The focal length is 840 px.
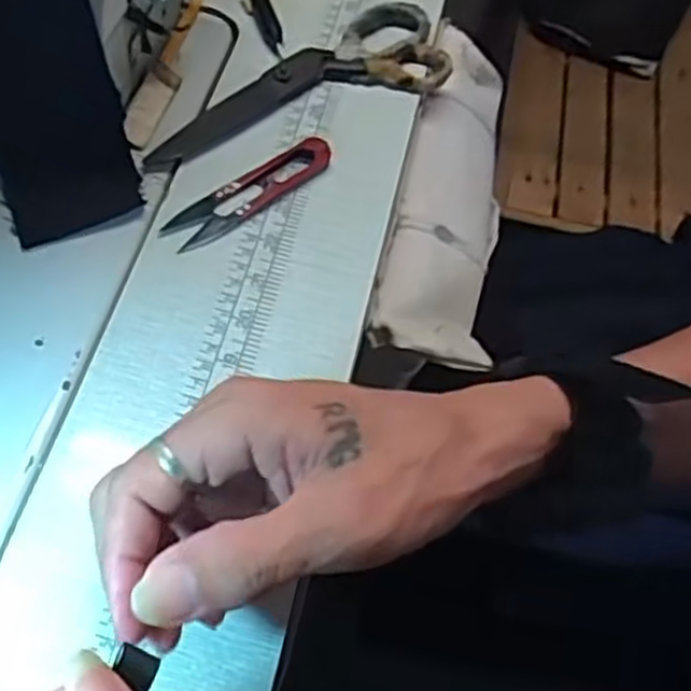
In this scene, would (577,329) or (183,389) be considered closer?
(183,389)

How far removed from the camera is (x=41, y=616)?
12.15 inches

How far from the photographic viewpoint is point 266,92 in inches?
18.82

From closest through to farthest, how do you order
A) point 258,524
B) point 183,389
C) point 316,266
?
1. point 258,524
2. point 183,389
3. point 316,266

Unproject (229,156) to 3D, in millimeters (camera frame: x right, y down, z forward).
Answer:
(-64, -101, 451)

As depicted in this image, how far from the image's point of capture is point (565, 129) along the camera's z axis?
3.401ft

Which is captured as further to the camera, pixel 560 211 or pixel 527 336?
pixel 560 211

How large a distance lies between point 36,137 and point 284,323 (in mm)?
159

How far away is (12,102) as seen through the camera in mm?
398

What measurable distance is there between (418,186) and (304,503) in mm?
280

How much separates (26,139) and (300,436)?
0.819 ft

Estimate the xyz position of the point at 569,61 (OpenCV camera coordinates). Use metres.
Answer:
(0.260, -0.343, 1.104)

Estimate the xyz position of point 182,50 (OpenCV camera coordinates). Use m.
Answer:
(-0.098, -0.175, 0.493)

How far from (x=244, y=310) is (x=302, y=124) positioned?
13.5cm

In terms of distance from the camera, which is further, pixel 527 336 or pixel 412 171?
pixel 527 336

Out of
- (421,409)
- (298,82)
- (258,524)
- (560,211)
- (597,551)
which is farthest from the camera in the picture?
(560,211)

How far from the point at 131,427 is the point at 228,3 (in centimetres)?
30.8

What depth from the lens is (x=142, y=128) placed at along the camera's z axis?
1.475 ft

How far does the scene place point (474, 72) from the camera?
0.569 meters

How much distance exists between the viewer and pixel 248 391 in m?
0.257

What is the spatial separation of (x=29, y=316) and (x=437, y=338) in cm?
19.9

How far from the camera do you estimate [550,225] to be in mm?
952

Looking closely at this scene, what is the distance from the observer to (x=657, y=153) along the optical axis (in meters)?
1.052
